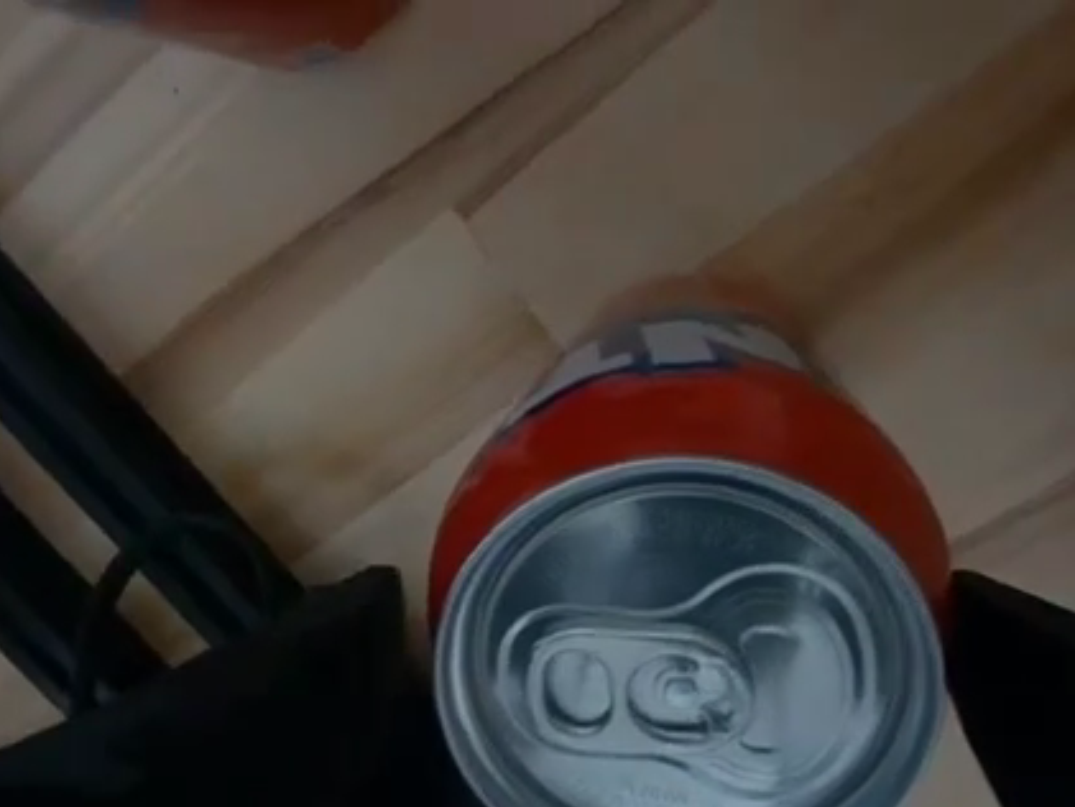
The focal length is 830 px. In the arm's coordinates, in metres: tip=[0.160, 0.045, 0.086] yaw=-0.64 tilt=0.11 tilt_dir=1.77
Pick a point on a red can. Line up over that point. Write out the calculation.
Red can: at (690, 601)
Going straight down, the gripper lands at: (677, 611)
Gap right in the picture ≈ 0.001 m
Gap up in the picture ≈ 0.009 m
Picture right, in the arm's axes = (cos(yaw), sin(yaw)) = (cos(-0.64), sin(-0.64)) = (0.802, -0.597)
Picture up, in the arm's axes = (-sin(yaw), cos(yaw)) = (0.597, 0.802)
Move = gap right × picture right + gap up × picture up = 0.001 × (0.802, -0.597) + 0.009 × (0.597, 0.802) = (0.006, 0.007) m
New position = tip + move = (0.160, 0.045) + (0.006, 0.007) = (0.166, 0.052) m
Length of the move = √(0.006² + 0.007²) = 0.009 m
Already lined up (within 0.02 m)? 0.009 < 0.02, so yes
